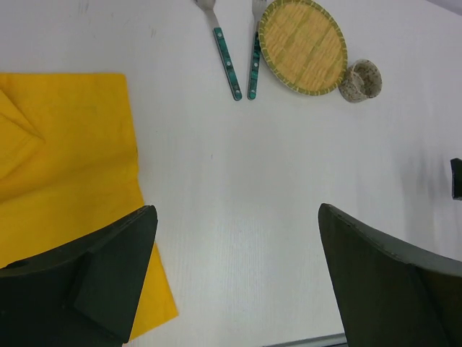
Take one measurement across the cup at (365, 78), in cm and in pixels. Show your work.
Actual size ~ 7.9 cm
Edge pixels: (339, 87), (380, 74)
Apparent size = sqrt((380 - 339)**2 + (87 - 74)**2) = 43 px
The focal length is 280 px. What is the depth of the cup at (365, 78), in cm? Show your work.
Depth = focal length * actual size / apparent size = 280 * 7.9 / 43 = 51.4 cm
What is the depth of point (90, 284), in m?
0.08
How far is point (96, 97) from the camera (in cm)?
36.4
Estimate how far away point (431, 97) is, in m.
0.62
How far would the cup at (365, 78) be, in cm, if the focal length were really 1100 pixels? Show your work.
Depth = focal length * actual size / apparent size = 1100 * 7.9 / 43 = 202.1 cm
